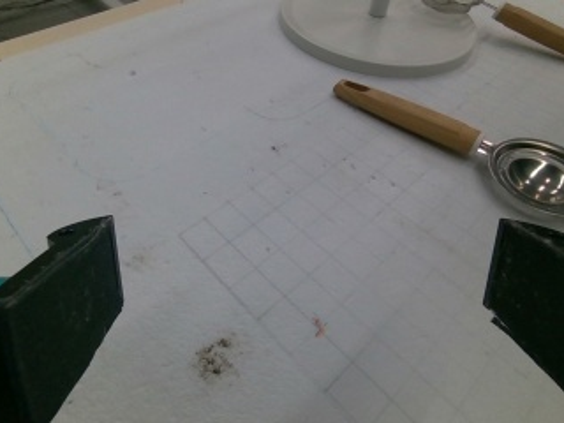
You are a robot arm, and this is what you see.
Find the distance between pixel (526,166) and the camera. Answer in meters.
0.277m
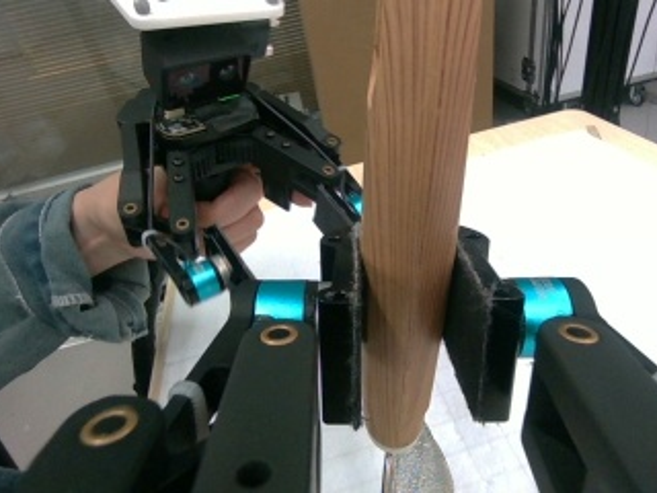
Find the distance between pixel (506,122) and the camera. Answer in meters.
2.083m
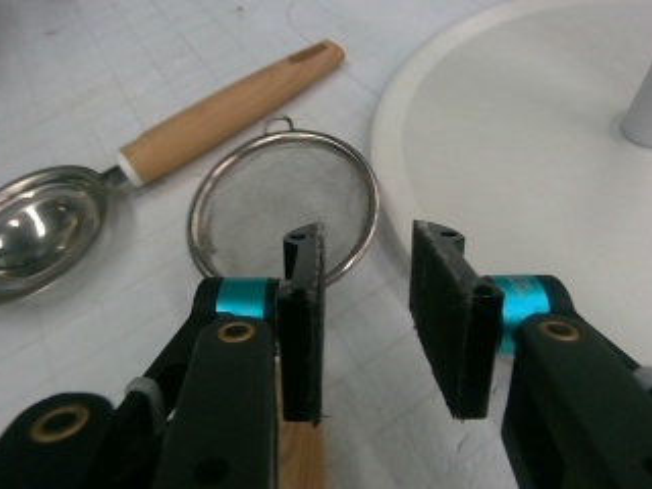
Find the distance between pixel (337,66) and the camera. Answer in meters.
0.232m
